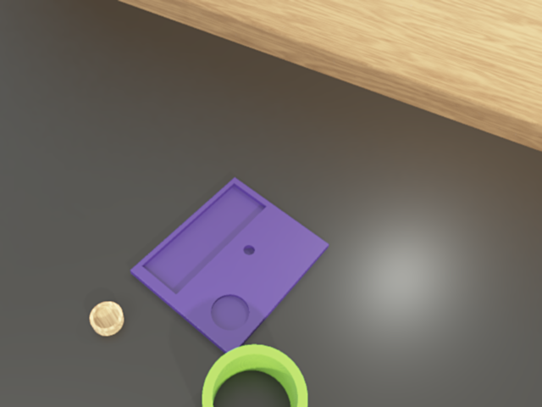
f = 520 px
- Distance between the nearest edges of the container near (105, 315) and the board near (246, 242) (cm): 3.7
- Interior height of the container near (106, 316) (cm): 1.0
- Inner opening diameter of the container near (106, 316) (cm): 2.6
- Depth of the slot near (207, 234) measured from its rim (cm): 0.6
